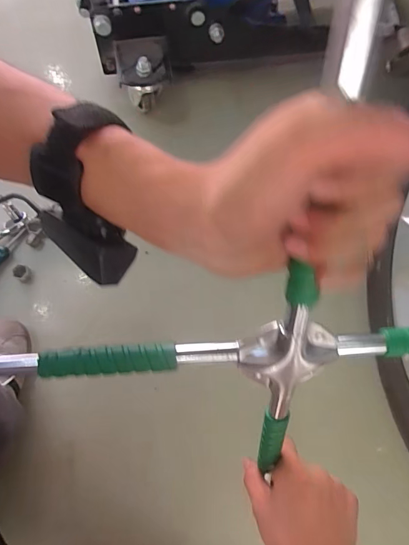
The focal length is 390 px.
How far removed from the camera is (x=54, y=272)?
66.4 centimetres

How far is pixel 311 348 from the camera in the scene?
0.266m

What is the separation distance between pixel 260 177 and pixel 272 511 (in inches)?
11.66

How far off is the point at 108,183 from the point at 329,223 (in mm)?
113

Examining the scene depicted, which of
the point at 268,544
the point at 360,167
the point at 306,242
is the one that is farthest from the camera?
the point at 268,544

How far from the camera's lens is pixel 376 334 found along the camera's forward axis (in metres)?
0.278

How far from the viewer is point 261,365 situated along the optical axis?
0.268 meters

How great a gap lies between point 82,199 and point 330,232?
136mm

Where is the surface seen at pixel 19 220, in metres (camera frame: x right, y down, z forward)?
(-0.316, -0.087, 0.663)

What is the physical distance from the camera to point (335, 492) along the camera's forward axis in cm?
32.4

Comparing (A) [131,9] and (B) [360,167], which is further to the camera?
(A) [131,9]

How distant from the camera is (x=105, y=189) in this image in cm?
21.4

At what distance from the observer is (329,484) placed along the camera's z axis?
327 millimetres

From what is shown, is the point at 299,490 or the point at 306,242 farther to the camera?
the point at 299,490

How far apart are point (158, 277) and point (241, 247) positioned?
500 millimetres

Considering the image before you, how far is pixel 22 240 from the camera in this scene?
66.8 cm

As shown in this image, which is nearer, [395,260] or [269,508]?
[269,508]

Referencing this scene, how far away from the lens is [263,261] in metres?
0.202

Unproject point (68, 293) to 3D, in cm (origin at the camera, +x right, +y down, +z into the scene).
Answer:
(-23.8, 3.7, 66.8)

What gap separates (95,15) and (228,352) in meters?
0.615

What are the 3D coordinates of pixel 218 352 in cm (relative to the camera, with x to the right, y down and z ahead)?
(0.9, 5.7, 27.4)

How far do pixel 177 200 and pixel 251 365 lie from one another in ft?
0.447

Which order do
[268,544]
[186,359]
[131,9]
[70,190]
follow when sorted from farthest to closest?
[131,9] > [268,544] > [186,359] > [70,190]
